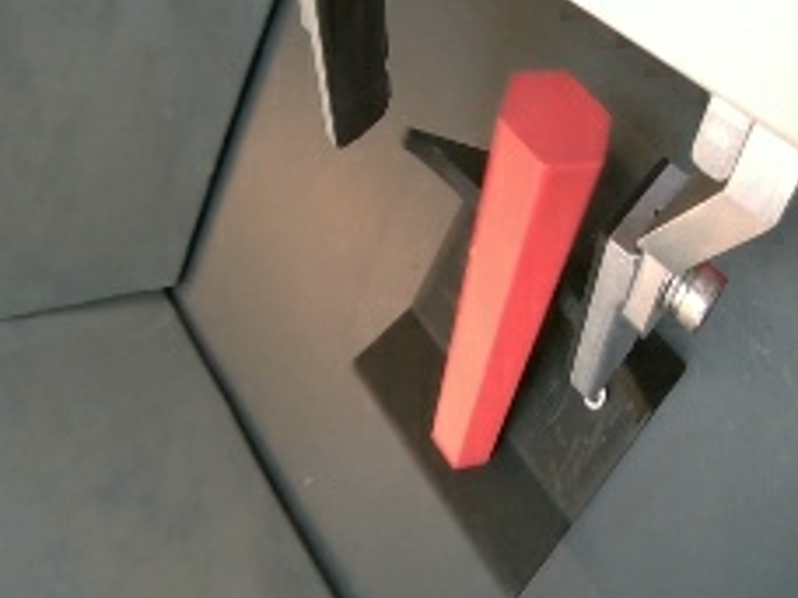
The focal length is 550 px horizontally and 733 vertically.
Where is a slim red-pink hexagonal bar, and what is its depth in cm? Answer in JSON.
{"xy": [551, 138], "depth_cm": 14.6}
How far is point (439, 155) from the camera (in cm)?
21.7
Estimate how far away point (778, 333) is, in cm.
21.7
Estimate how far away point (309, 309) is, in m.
0.352
